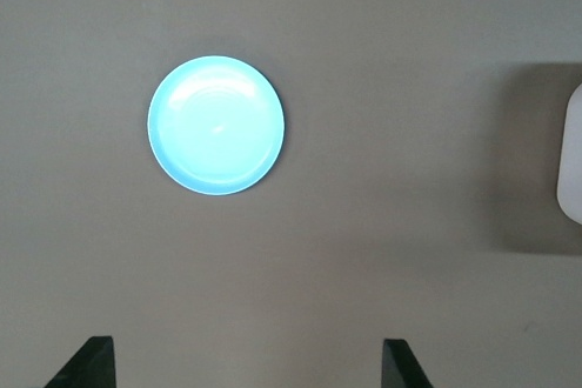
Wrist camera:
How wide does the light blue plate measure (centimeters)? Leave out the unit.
18.5
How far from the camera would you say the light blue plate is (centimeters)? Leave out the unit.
62.2
